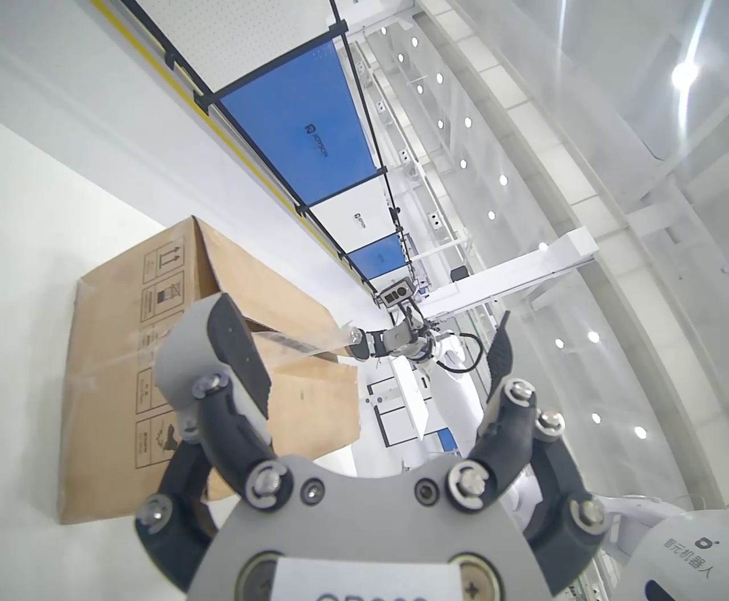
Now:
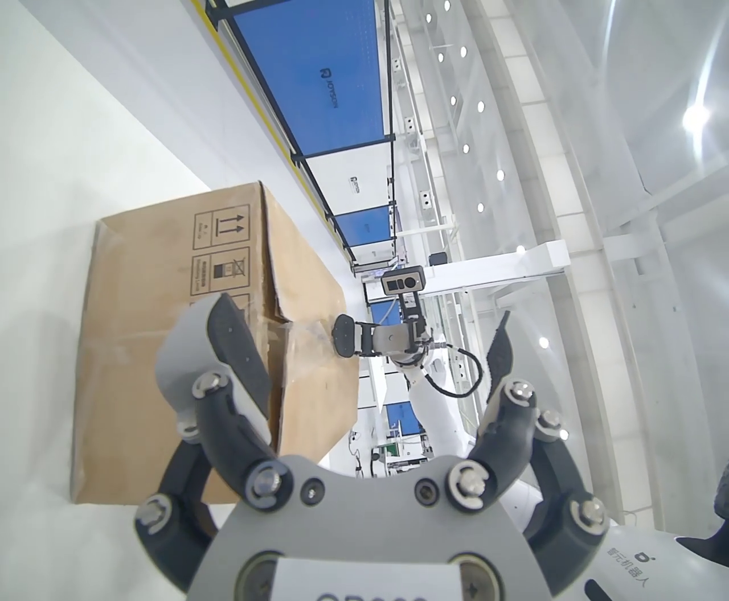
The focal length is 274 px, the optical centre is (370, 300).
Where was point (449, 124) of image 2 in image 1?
[442, 146]
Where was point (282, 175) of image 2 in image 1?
[289, 227]
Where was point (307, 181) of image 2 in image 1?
[314, 227]
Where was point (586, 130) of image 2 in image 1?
[577, 116]
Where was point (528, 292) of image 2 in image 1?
[563, 288]
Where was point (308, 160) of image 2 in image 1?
[312, 209]
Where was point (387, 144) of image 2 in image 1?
[381, 177]
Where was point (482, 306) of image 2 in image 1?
[518, 312]
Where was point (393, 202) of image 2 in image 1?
[400, 229]
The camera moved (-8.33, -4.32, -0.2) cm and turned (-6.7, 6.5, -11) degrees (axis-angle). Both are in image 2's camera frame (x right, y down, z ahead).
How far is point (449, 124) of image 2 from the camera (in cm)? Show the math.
In image 1: (442, 146)
Lens distortion: small
Without the rotation = (442, 146) rotated by (6.7, -6.5, 11) degrees = (446, 121)
Shift in x = 446 - 449 = -3 px, too small to triangulate
Estimated depth: about 652.7 cm
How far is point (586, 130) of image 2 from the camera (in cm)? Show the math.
In image 1: (577, 116)
Lens distortion: too large to triangulate
Estimated depth: about 405.3 cm
